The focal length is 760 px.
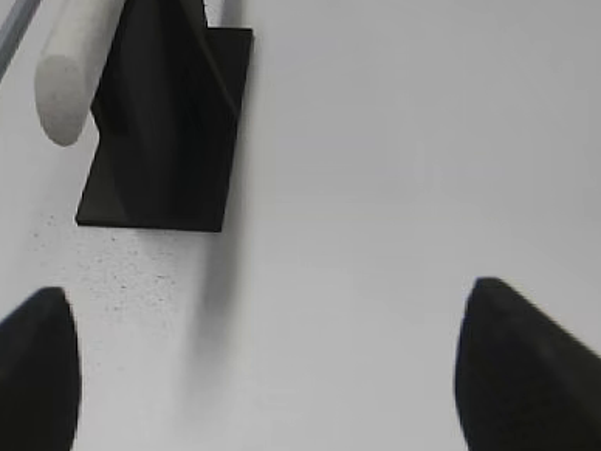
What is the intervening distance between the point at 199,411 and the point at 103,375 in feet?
0.160

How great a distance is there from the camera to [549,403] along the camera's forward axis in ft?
0.296

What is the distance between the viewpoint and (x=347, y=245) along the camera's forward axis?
1.281ft

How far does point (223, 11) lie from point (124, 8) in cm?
19.3

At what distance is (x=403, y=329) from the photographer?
1.193 ft

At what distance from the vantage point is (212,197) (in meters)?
0.405

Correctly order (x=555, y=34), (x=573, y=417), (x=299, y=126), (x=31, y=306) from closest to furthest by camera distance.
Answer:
(x=573, y=417), (x=31, y=306), (x=299, y=126), (x=555, y=34)

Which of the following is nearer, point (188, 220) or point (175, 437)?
point (175, 437)

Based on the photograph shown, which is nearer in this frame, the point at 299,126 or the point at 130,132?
the point at 130,132

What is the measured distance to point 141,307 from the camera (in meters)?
0.372

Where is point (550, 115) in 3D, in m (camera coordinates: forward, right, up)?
(0.438, 0.143, 0.063)

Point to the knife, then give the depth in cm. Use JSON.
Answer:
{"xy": [99, 3], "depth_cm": 28.0}

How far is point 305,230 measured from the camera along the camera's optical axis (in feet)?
1.300

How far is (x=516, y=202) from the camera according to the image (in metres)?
0.404

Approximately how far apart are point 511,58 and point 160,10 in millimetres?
224

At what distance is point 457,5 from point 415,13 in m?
0.028

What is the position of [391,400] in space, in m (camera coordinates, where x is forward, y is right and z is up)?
(0.344, 0.040, -0.078)

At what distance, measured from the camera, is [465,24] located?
1.587ft
